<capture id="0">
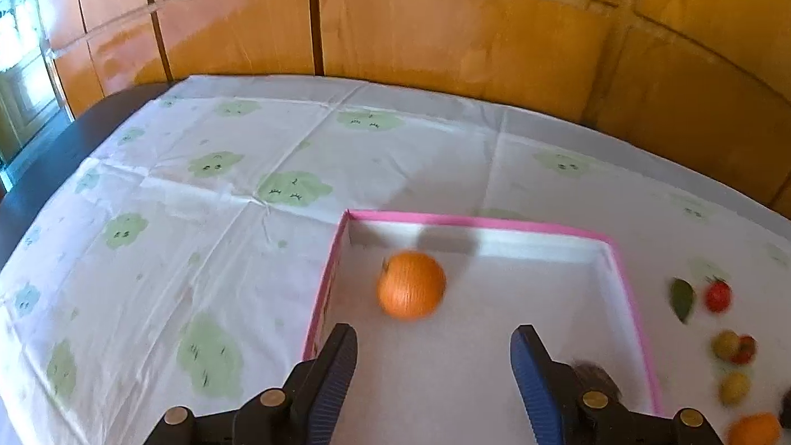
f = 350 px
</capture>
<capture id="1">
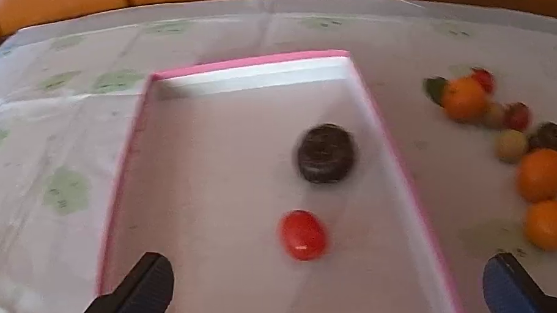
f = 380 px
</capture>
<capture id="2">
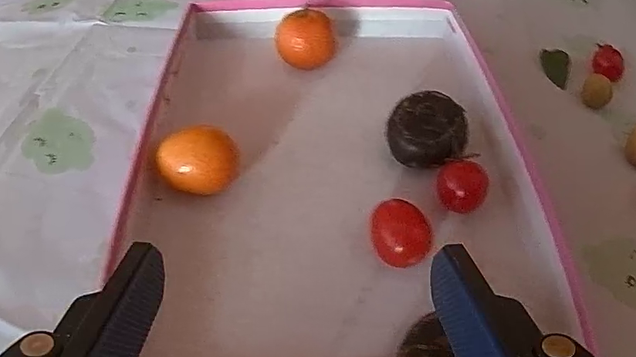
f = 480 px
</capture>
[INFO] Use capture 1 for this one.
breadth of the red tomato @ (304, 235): 0.029 m
